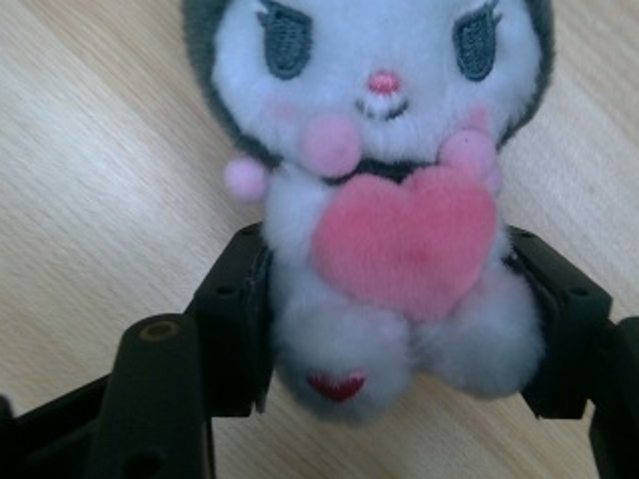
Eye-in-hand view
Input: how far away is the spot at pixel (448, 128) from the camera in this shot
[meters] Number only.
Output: 0.066
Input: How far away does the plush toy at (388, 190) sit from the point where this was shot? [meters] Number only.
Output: 0.066
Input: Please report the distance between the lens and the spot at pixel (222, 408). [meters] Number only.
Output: 0.077
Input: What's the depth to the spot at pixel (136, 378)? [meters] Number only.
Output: 0.060
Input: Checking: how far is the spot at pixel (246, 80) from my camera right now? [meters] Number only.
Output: 0.068
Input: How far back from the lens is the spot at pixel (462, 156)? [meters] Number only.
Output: 0.065
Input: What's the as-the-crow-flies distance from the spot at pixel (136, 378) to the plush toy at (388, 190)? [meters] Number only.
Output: 0.044
